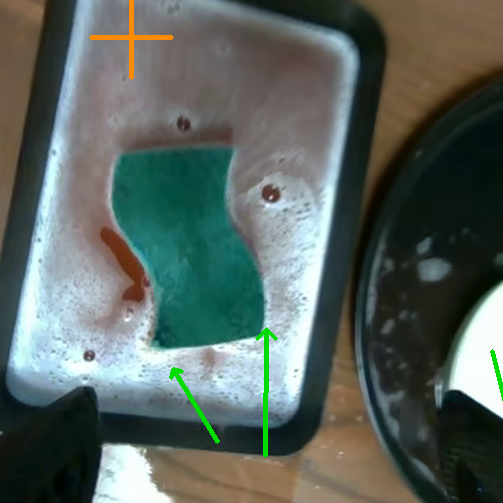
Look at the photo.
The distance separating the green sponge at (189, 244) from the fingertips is 6.9 in.
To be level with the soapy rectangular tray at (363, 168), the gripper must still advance 8.9 in.
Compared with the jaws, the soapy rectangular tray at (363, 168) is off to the right.
